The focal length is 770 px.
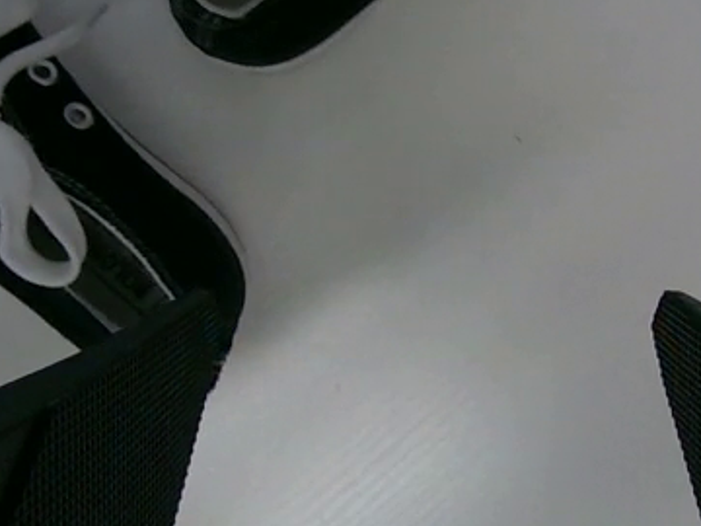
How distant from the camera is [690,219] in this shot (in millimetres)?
322

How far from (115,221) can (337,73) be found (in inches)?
4.21

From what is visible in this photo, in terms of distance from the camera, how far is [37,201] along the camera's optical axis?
212 mm

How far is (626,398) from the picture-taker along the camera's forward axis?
33.3 cm

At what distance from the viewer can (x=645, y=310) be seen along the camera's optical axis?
12.87 inches

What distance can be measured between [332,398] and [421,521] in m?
0.068

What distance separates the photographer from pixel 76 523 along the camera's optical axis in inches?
3.99

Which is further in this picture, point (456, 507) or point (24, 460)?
point (456, 507)

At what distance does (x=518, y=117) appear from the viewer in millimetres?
305

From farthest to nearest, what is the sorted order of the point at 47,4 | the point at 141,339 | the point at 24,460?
1. the point at 47,4
2. the point at 141,339
3. the point at 24,460

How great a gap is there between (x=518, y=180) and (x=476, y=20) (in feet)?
0.219

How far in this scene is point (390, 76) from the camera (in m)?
0.296

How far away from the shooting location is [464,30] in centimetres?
29.6

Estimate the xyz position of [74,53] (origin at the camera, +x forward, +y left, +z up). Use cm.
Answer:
(28.0, 9.7, 7.4)

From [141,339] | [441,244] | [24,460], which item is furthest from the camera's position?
[441,244]

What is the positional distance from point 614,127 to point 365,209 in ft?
0.366

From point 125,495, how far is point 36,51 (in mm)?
144

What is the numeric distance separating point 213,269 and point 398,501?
0.135 m

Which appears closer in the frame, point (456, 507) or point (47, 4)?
point (47, 4)

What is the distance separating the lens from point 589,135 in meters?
0.310

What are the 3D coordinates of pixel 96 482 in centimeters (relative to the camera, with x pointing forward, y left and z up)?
(10.6, 3.3, -2.8)

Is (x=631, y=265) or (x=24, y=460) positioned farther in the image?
(x=631, y=265)

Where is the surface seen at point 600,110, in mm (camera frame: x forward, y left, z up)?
(309, -105, 64)
